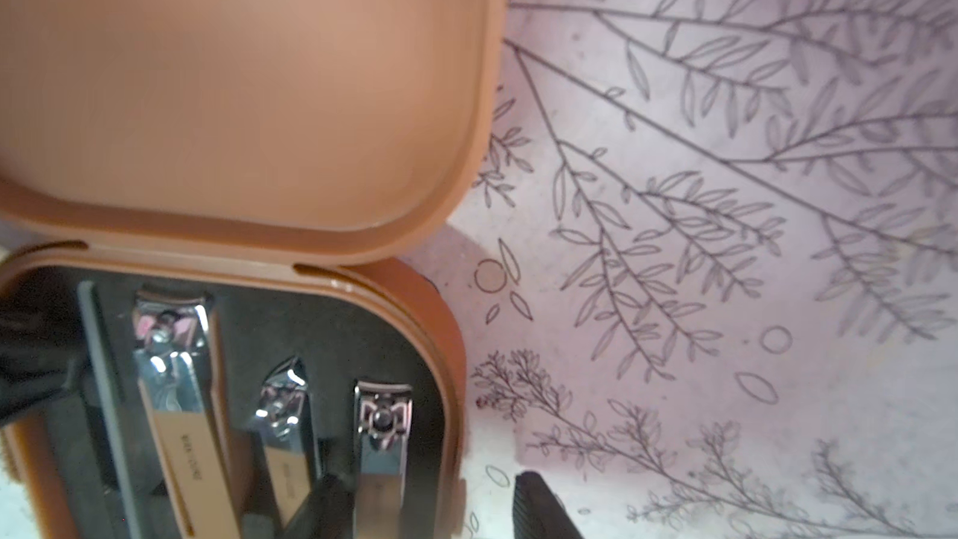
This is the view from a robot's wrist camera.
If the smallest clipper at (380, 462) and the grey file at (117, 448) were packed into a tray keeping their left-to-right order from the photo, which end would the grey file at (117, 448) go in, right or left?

left

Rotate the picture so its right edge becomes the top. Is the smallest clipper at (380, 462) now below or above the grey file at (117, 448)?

above

